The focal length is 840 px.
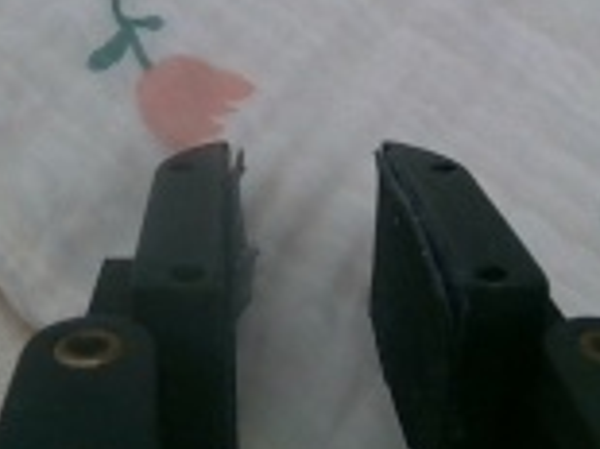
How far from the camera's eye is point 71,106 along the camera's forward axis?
0.108 meters

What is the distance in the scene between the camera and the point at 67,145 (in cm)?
10.5

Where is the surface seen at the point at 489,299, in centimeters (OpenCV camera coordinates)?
(1.6, 0.6, 7.2)

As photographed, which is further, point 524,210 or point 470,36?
point 470,36

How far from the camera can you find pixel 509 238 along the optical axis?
0.262 ft

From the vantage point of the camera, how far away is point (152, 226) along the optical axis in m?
0.081

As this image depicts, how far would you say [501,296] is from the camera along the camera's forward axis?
73 mm

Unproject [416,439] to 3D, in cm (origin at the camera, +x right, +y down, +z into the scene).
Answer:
(1.1, 2.1, 8.4)

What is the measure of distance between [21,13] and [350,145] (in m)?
0.056

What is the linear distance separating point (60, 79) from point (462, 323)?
0.069m

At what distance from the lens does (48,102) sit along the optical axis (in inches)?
4.25

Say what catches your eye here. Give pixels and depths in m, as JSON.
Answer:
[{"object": "printed flower", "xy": [187, 94], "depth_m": 0.117}]

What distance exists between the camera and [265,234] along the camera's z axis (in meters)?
0.105

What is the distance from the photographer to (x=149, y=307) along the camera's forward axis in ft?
0.236

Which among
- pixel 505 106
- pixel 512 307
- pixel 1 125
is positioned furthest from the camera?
pixel 505 106

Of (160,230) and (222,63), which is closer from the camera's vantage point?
(160,230)

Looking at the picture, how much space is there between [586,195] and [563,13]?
4.4 cm
